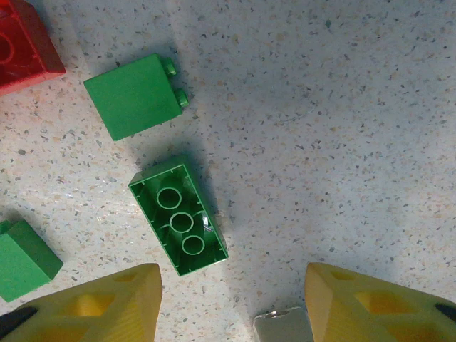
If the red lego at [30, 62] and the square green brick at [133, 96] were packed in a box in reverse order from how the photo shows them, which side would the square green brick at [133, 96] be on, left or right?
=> left
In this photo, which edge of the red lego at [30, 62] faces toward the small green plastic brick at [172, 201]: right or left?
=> right
